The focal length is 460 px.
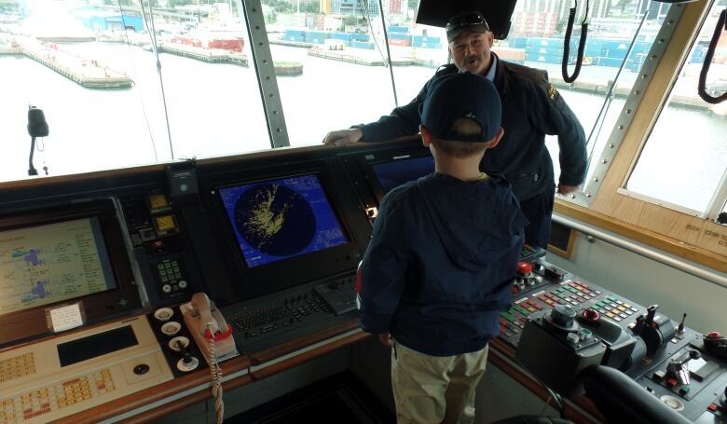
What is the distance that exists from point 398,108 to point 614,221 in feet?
3.96

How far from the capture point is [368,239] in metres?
1.83

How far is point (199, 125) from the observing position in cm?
250

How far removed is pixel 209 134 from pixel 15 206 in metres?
1.32

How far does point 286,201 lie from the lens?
5.78ft

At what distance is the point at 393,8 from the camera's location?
275 centimetres

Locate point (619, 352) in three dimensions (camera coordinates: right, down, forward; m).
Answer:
(0.67, 0.37, 1.22)

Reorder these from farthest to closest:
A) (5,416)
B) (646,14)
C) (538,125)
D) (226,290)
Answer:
(646,14) → (538,125) → (226,290) → (5,416)

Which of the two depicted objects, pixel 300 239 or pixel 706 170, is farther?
pixel 706 170

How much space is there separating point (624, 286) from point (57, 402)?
7.55ft

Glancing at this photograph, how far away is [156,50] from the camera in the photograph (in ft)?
7.07

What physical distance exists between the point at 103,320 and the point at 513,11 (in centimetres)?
227

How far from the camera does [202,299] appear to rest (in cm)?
132

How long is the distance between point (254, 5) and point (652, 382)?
2241 millimetres

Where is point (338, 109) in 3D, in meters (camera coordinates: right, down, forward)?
(-0.16, -0.68, 3.07)

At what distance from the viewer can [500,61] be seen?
195 cm

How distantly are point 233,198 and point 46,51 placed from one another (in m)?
1.14

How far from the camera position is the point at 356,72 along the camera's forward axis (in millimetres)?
2992

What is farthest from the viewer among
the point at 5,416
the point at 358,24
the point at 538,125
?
the point at 358,24

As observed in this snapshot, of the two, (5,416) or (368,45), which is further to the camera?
(368,45)

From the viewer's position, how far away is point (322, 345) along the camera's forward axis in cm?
141

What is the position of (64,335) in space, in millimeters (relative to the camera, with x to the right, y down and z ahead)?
(-829, 342, 1289)

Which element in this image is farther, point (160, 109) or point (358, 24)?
point (358, 24)
